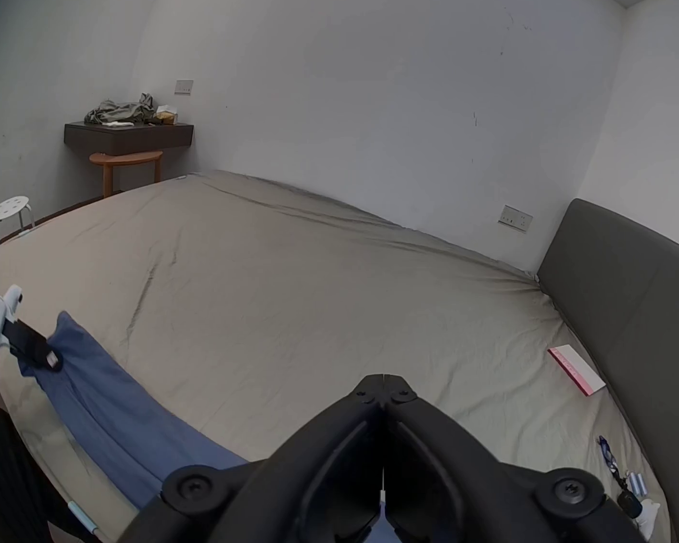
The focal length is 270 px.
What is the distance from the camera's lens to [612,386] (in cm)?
49.3

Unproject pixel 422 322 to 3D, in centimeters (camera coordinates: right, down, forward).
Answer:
(21.9, 13.8, 69.3)

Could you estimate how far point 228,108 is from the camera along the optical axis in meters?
1.383

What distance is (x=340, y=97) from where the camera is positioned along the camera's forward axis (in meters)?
1.203

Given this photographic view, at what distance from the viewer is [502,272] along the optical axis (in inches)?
45.97

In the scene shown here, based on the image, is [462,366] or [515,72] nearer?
[462,366]

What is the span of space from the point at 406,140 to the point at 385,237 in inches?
20.13

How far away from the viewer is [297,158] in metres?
1.402

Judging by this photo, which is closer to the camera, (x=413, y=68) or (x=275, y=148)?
(x=413, y=68)

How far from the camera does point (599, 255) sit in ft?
2.405

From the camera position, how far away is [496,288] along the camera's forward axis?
0.994 meters

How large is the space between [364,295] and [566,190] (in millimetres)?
1236

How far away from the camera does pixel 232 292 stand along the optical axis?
2.065ft

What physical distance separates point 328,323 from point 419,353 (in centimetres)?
22.0

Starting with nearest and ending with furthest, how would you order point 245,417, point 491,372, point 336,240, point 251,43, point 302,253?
point 245,417, point 491,372, point 302,253, point 336,240, point 251,43

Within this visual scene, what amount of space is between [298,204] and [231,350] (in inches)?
35.33

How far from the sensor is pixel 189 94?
1404 millimetres

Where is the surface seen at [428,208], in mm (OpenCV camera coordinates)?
(448, -325, 1314)

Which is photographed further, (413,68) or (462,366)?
(413,68)

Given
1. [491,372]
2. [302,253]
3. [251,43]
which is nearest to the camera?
[491,372]

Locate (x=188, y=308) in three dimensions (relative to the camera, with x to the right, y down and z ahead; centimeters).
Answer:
(-33.3, 8.1, 54.3)

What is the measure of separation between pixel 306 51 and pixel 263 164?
0.676 metres

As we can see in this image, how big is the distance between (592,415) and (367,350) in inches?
25.07
